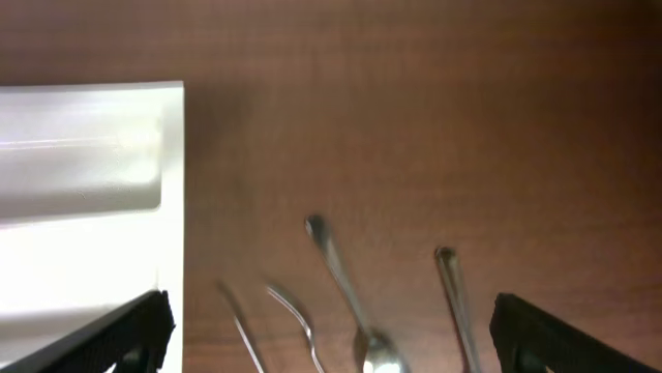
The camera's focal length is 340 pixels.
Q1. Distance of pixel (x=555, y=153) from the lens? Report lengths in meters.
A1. 0.385 m

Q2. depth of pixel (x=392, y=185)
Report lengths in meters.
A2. 0.351 m

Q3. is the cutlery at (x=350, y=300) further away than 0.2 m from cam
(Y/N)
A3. Y

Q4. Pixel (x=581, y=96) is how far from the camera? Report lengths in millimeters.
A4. 414 mm

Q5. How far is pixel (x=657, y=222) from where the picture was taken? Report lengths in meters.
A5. 0.373 m

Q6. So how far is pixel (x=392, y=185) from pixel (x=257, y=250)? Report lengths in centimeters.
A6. 15.1 cm

